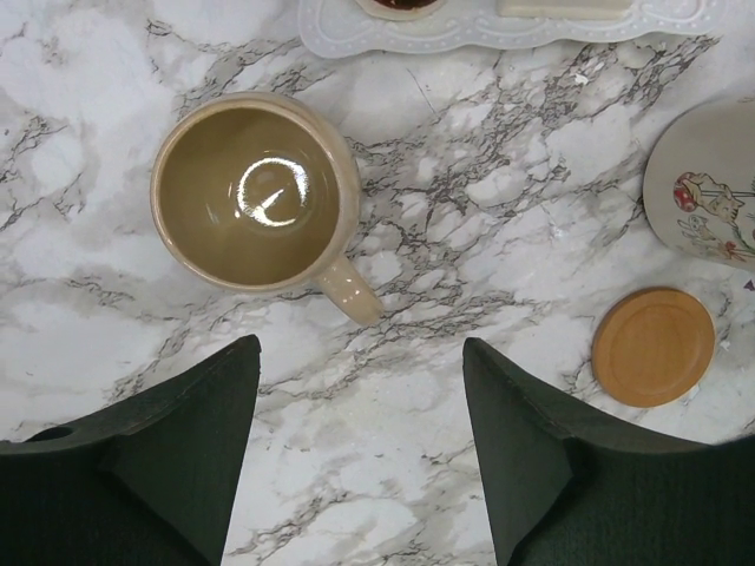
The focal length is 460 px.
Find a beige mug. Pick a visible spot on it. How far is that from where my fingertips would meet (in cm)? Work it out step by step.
Where the fingertips would meet: at (360, 347), depth ≈ 14.9 cm
Beige mug: at (255, 189), depth ≈ 28.0 cm
Ahead = object depth − fingertip depth = 28.0 − 14.9 = 13.1 cm
Right of the fingertips ≈ -7.0 cm
Down from the fingertips ≈ -7.9 cm
Distance = √(ahead² + right² + down²) = √(13.1² + (-7.0)² + (-7.9)²) = 16.8 cm
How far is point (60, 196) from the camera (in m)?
0.280
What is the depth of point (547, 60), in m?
0.286
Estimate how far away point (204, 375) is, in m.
0.107
